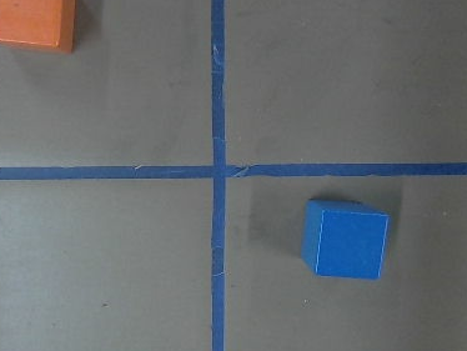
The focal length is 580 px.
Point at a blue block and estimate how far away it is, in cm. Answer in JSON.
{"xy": [346, 232], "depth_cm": 42.1}
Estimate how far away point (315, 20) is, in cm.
44.3
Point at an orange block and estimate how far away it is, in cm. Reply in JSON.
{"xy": [33, 3], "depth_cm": 39.1}
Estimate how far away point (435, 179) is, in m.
0.463
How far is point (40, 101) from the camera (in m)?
0.450
